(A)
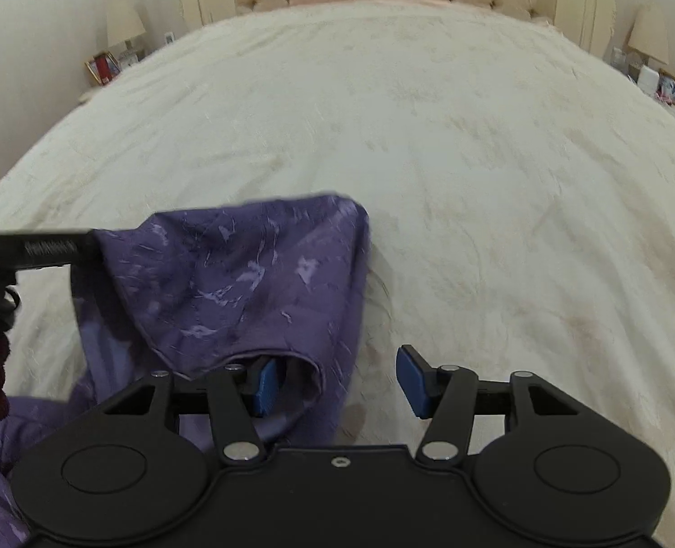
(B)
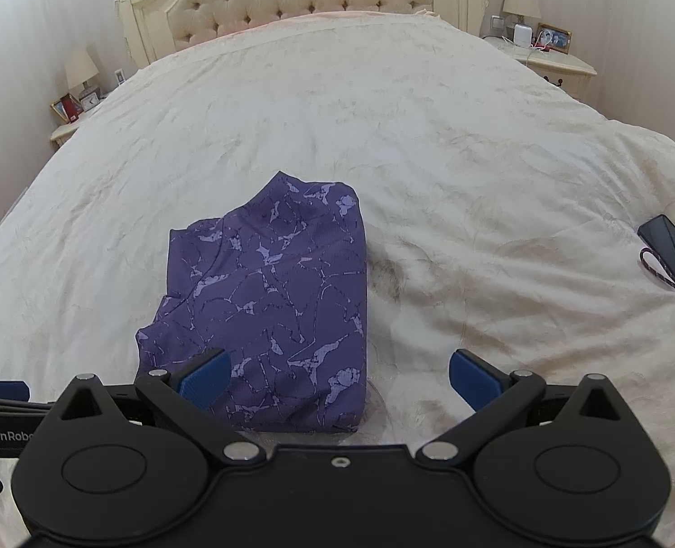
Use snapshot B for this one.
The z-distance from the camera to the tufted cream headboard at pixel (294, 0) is 114.5 centimetres.
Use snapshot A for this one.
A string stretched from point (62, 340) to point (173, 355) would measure 15.0 centimetres.
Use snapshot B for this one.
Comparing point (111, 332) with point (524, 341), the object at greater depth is point (111, 332).
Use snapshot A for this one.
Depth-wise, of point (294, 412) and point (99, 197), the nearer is point (294, 412).
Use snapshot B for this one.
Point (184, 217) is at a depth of 51.0 centimetres.
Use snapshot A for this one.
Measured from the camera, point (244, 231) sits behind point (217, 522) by 16.0 centimetres.
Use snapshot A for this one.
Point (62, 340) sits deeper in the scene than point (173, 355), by 4.8 centimetres.
